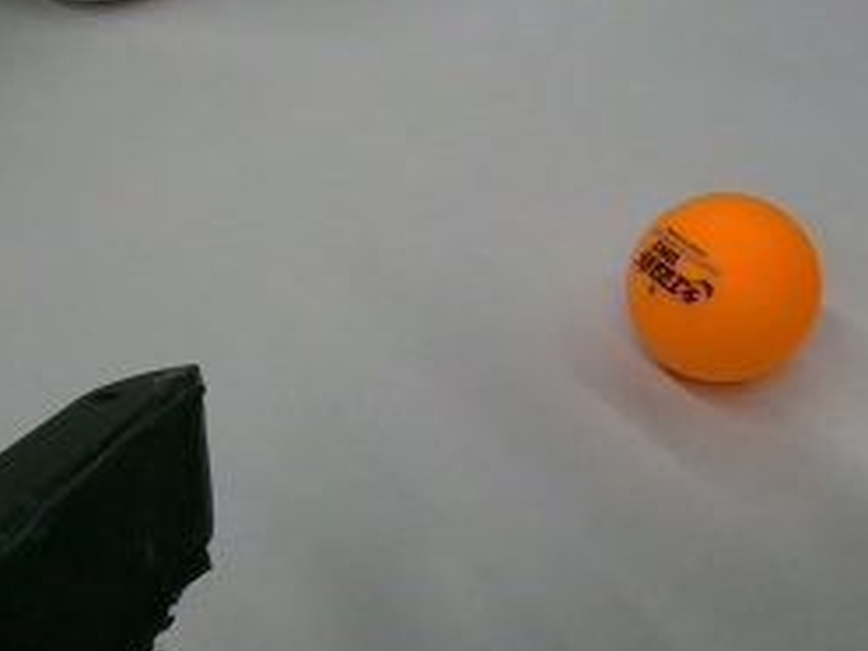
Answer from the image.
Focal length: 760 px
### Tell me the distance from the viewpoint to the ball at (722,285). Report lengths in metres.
Around 0.144 m.

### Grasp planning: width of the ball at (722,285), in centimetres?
Roughly 3.8 cm.

